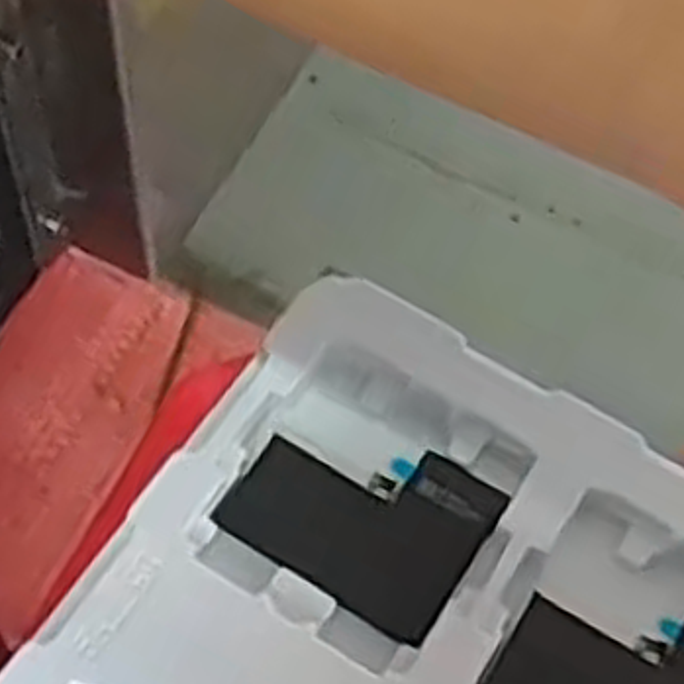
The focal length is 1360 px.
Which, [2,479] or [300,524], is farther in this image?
[2,479]

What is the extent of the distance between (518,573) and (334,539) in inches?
2.36

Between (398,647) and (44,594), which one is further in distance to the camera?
(44,594)

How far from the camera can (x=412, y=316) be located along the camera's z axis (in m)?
0.47

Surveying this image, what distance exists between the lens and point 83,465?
1018 mm

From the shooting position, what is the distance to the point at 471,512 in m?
0.45

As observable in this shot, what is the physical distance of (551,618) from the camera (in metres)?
0.43

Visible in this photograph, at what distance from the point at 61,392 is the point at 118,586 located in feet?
1.98

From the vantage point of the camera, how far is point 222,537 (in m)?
0.44

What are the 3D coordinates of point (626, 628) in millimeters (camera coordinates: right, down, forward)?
(90, 91, 429)

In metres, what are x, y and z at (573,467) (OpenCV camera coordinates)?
(0.077, 0.042, 0.447)

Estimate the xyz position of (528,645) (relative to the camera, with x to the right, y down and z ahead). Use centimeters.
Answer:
(5.8, 9.5, 42.3)

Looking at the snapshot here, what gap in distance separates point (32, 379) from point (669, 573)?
0.64 meters

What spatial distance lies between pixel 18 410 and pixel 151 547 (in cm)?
59.0

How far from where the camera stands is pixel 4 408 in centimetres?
98.2

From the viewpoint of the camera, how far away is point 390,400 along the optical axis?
1.521 ft

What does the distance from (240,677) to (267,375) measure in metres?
0.10

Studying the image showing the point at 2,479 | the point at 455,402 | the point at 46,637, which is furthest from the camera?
the point at 2,479

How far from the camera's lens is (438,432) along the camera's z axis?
0.46m

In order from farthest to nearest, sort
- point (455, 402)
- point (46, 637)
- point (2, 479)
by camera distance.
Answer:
point (2, 479) > point (455, 402) > point (46, 637)

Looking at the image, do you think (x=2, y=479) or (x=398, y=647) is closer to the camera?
(x=398, y=647)

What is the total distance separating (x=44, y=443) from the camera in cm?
99.9

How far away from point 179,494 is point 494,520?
0.335ft
